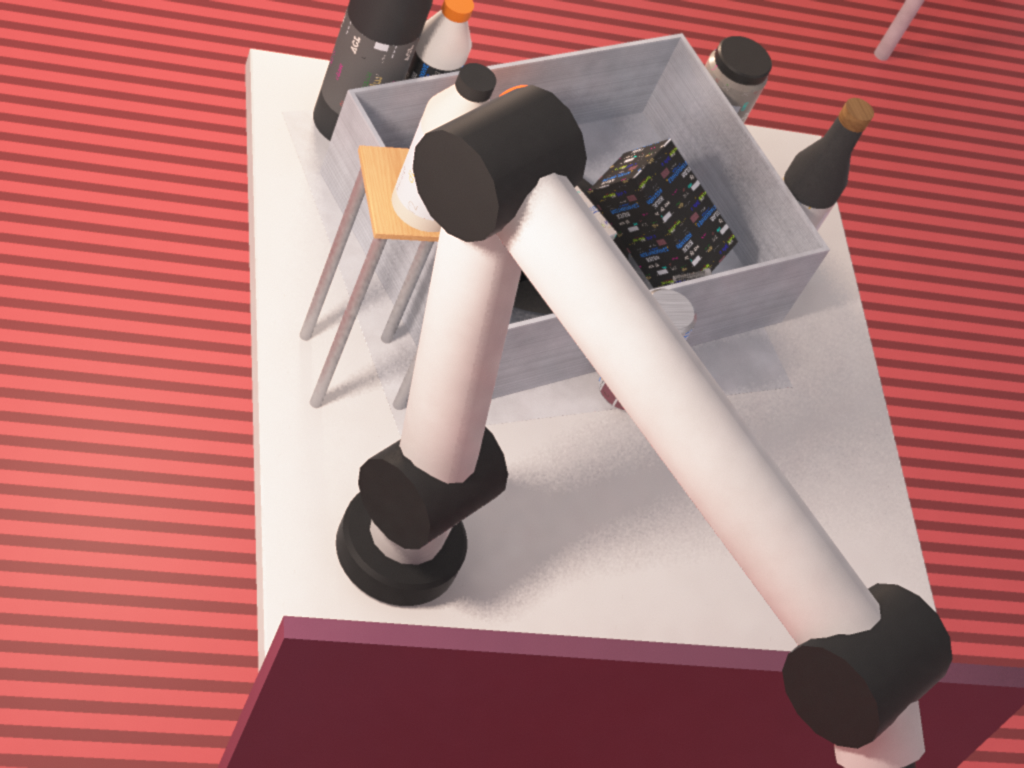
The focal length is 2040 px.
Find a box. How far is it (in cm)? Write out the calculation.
Location: (662, 214)
Opposite edges: (622, 154), (699, 271)
Apparent size = √((699 - 622)² + (271 - 154)²) = 140 px
Physical size ≈ 14.5 cm
Depth = focal length × physical size / apparent size = 2040 × 14.5 / 140 = 211.3 cm
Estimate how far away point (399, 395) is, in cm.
188.2
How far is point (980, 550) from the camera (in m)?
3.116
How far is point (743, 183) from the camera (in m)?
2.111
